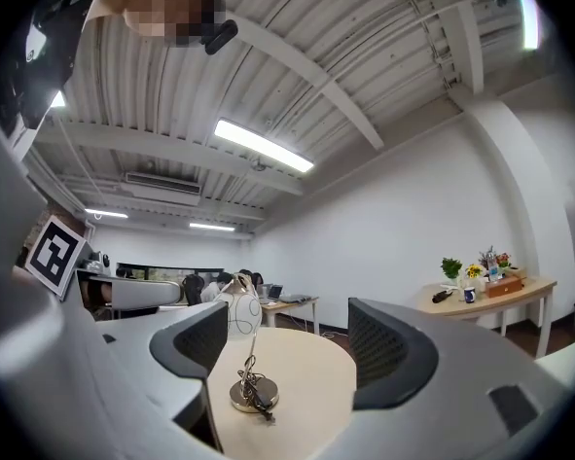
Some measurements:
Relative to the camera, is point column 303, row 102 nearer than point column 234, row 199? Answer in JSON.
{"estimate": true}

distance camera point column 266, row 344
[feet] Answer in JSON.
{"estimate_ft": 2.4}

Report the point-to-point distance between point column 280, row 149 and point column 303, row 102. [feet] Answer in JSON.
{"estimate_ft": 2.2}

